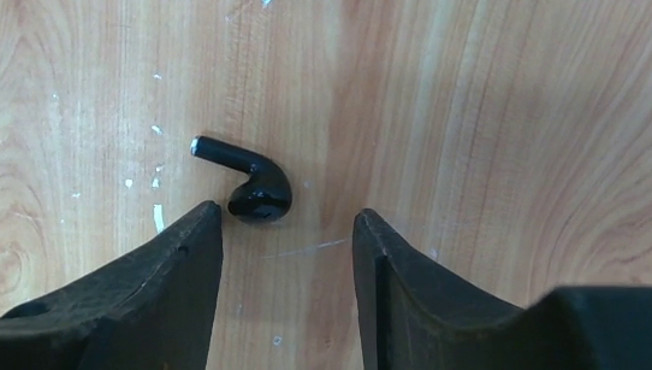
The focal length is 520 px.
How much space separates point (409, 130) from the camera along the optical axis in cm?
14.8

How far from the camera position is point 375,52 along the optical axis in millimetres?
140

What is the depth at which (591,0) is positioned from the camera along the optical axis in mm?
139

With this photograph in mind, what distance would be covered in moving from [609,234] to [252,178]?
0.362 ft

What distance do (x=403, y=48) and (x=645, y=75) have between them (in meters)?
0.07

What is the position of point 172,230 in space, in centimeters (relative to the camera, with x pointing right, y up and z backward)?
(-3.7, -1.1, -12.3)

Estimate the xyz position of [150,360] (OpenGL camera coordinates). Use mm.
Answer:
(-27, -27, -81)

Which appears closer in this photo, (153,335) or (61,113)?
(153,335)

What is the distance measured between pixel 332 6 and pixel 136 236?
8.8cm

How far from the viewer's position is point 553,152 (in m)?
0.15

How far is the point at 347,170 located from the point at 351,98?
0.02 metres

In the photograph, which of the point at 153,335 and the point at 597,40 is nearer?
the point at 153,335

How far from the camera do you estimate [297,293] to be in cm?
16.2

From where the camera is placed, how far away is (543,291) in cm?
16.7

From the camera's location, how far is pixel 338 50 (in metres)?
0.14

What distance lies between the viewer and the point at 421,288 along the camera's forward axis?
0.285 ft

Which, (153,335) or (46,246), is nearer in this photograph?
(153,335)

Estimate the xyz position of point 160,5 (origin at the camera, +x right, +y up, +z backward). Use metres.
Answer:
(-0.044, 0.048, -0.133)

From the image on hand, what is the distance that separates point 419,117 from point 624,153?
63 mm

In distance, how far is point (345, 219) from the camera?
0.15m
